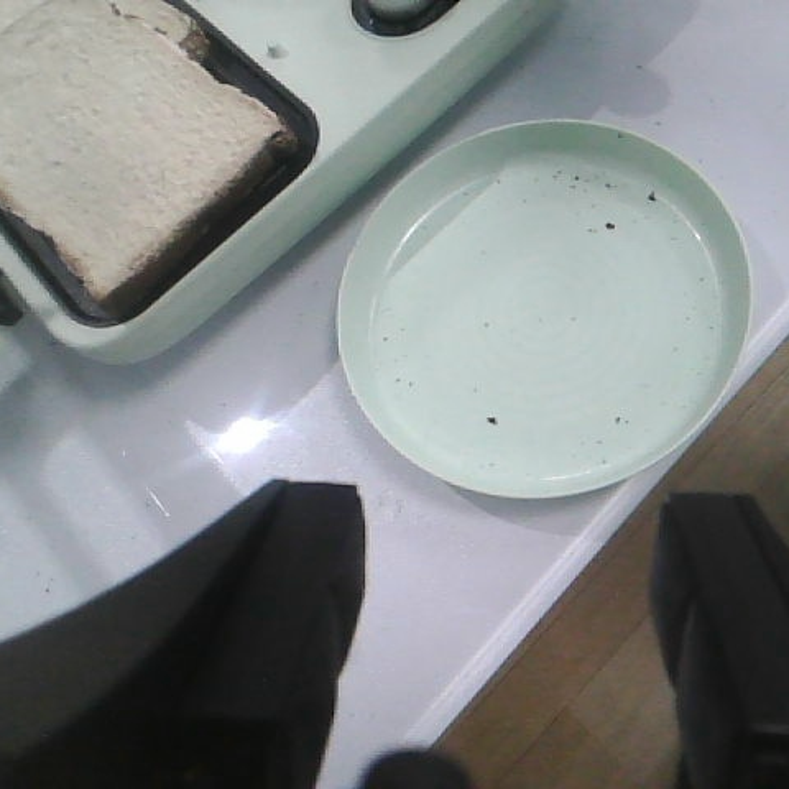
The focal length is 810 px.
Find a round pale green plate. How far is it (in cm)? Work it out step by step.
Location: (543, 299)
Endpoints: (339, 309), (748, 309)
Apparent span = 748 − 339 = 409 px
Real span ≈ 18.2 cm
Distance from the camera = focal length × real span / apparent span = 810 × 18.2 / 409 = 36.0 cm
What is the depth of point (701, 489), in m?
1.050
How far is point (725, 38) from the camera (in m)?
0.418
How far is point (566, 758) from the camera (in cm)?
97.5
